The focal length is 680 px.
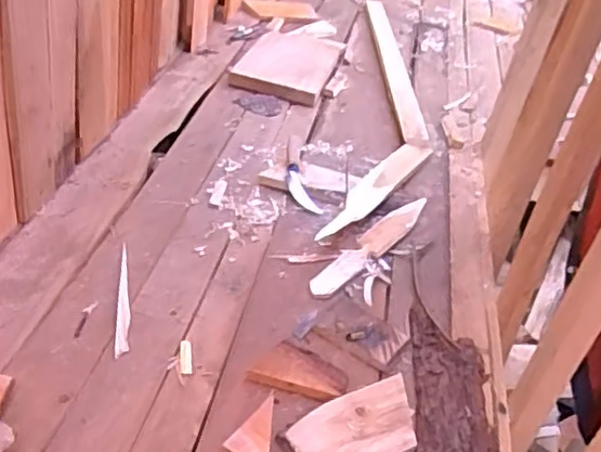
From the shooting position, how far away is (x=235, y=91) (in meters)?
1.457

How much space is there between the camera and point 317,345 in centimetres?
88.6

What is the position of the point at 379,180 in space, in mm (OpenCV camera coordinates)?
(137, -79, 1200)

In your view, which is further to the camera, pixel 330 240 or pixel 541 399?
pixel 330 240

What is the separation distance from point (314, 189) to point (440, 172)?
28.6cm

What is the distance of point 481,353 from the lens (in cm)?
93.1

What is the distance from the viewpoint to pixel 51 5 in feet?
3.058

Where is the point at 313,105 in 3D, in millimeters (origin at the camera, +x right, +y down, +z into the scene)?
(26, -252, 1432)

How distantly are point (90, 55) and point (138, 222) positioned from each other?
0.975 ft

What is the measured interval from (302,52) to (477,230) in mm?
678

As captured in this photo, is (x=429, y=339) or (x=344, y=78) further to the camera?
(x=344, y=78)

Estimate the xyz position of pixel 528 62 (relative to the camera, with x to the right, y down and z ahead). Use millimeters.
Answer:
(416, -299, 1274)

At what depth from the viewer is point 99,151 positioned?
3.881 feet

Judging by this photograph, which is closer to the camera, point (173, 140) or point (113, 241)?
point (113, 241)

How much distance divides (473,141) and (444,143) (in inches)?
3.11

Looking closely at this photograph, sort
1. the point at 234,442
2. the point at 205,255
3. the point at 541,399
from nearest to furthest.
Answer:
the point at 234,442, the point at 541,399, the point at 205,255

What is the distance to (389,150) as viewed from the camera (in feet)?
4.405

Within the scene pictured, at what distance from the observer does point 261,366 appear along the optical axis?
0.833 m

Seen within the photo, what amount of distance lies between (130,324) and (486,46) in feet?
4.787

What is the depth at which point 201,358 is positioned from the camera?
2.762ft

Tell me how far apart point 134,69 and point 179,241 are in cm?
48.8

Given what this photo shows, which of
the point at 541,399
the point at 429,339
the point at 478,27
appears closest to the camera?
the point at 541,399

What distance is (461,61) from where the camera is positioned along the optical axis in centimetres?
184.9
